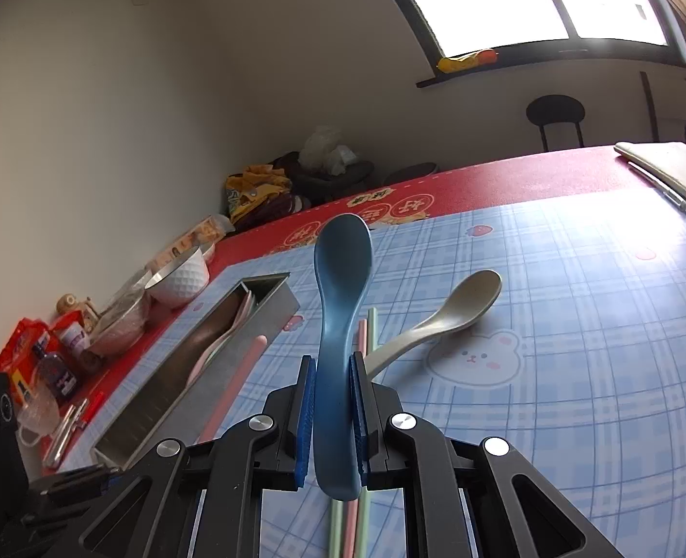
Operator: How far away from the viewer does the point at 141,404 sit? Reply in plain English.
Robot: The point at 141,404 sits about 23.9 cm away.
Operator: the depth at the point at 175,211? Reply in plain English.
Robot: Approximately 91.6 cm.
Operator: Tell me if the point at 440,234 is farther away than the point at 184,277. True or false?
Robot: False.
Operator: Pick the farther one: the point at 134,433 or the point at 426,231. Reply in plain English.
Robot: The point at 426,231, by depth.
Operator: I need the actual distance from the point at 184,277 to the point at 135,101, not the on-screen one. Reply in plain English.
Robot: Around 84.5 cm.
Operator: What is the distance between the camera and the point at 135,101? Reply in plain English.
Robot: Depth: 76.0 cm.
Operator: Taking depth into account, what's the distance between the point at 440,234 and the point at 175,211? Reply in plain English.
Robot: Close to 93.0 cm.
Operator: Estimate the distance that separates the point at 134,433 and the point at 141,404. Reply in plain English.
Robot: approx 3.5 cm
